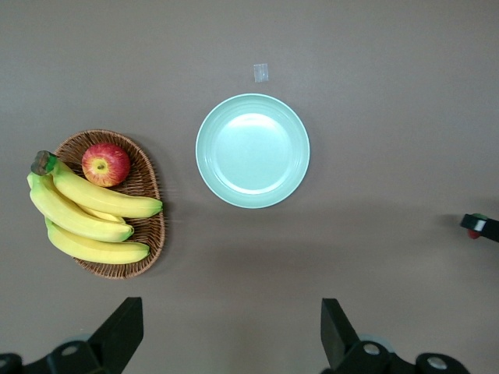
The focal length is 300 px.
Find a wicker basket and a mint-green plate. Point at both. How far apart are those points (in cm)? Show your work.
Wicker basket: pixel (141, 183), depth: about 56.2 cm
Mint-green plate: pixel (252, 143), depth: about 54.0 cm
Offset across the image: about 21.8 cm
Depth offset = 56.2 - 54.0 = 2.2 cm
Distance = sqrt(offset across the image^2 + depth offset^2) = sqrt(21.8^2 + 2.2^2) = 21.9 cm
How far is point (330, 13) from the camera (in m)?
0.502
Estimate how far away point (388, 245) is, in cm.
55.6
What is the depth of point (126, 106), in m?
0.548
